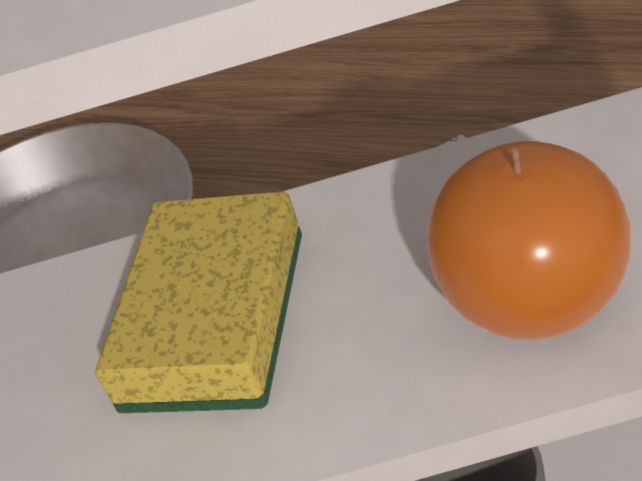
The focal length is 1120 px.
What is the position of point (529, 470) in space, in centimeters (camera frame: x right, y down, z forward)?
(10.3, 11.4, 55.2)

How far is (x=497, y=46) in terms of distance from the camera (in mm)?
977

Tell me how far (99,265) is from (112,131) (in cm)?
42.0

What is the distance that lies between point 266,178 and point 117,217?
12.6cm

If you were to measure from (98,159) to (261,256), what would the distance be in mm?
510

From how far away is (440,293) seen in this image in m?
0.48

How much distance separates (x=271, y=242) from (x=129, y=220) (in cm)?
44.8

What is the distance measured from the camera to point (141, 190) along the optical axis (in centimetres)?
93.8

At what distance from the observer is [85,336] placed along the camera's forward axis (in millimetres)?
510

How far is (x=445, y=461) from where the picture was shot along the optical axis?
0.43m

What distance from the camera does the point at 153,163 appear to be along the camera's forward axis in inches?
36.48

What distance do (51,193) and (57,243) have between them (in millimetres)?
67

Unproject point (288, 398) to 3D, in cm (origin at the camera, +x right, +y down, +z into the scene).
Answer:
(-1.3, 6.5, 45.7)

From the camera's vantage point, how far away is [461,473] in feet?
1.90

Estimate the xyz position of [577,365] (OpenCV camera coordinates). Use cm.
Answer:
(10.0, 4.9, 43.6)

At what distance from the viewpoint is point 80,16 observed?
30.1 cm

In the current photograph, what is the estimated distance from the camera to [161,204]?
52.1cm
